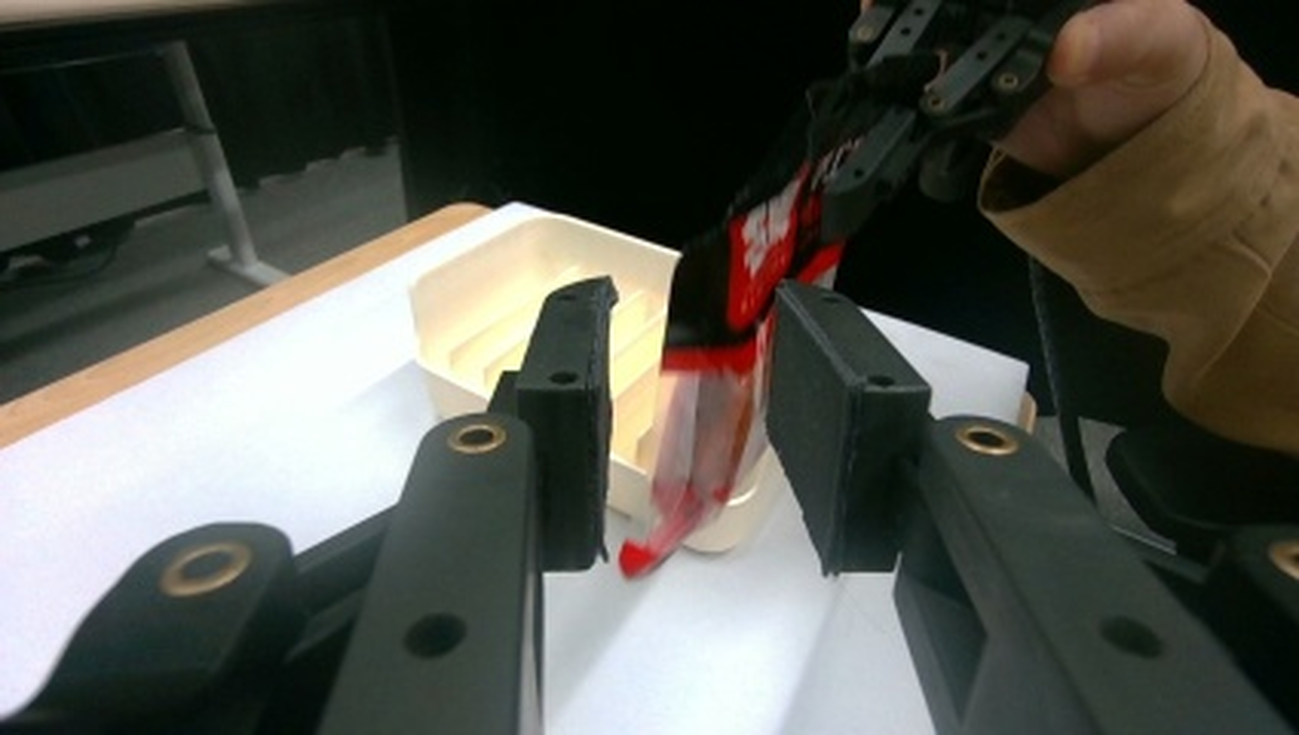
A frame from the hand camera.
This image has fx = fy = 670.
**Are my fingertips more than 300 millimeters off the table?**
No.

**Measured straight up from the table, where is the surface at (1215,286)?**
163 millimeters.

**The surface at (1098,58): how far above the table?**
253 millimeters.

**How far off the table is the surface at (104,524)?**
0 millimeters.

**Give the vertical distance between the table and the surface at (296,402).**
0 millimeters.

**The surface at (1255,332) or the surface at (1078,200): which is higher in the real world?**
The surface at (1078,200).

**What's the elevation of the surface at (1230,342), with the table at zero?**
137 millimeters.

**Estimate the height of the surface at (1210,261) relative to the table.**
174 millimeters.

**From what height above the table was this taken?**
284 millimeters.

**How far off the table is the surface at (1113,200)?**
195 millimeters.

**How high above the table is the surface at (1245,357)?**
128 millimeters.

